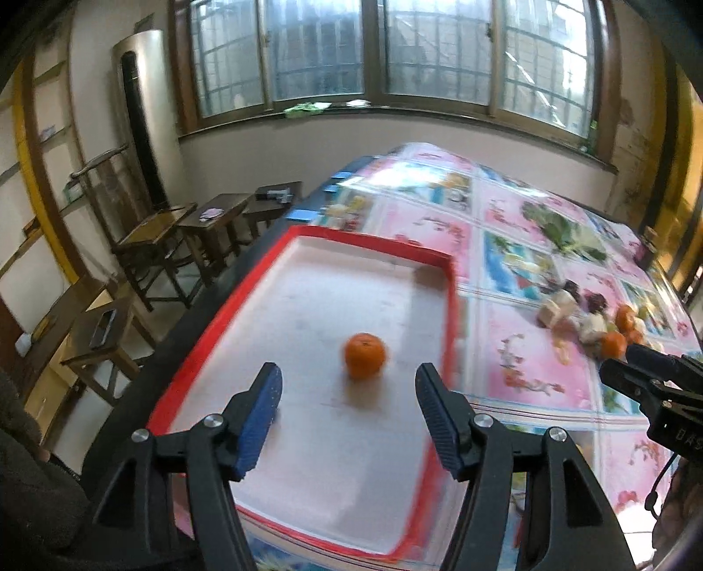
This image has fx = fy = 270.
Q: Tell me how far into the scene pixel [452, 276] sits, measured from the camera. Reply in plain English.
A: Pixel [452, 276] sits about 27.1 cm away.
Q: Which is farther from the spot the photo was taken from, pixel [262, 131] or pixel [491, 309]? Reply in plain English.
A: Pixel [262, 131] is farther.
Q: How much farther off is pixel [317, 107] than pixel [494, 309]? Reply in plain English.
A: Estimated 87.1 cm.
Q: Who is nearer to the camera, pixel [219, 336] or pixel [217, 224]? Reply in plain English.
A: Closer: pixel [219, 336]
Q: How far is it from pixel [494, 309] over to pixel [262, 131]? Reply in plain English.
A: Estimated: 155.0 cm.
